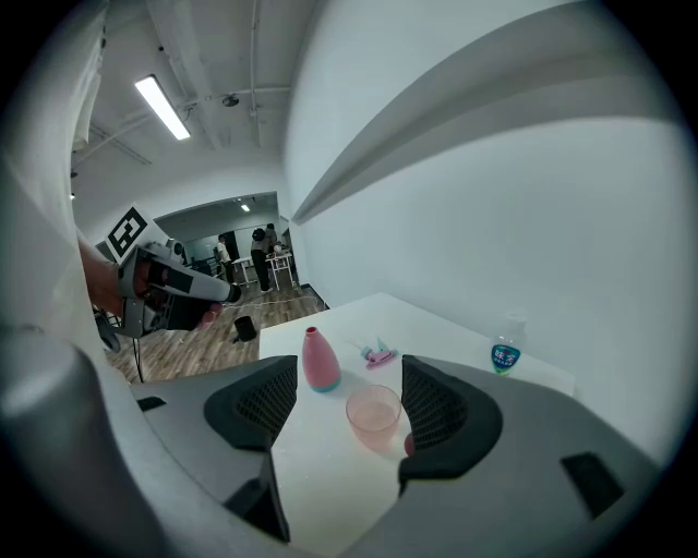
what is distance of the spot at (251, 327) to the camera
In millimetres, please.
About 1916 millimetres

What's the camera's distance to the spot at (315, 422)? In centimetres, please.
About 26.6 centimetres

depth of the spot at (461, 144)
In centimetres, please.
About 35.0 centimetres

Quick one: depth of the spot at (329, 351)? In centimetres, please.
About 34.0 centimetres

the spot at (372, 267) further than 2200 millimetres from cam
No

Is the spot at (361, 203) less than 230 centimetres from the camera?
Yes

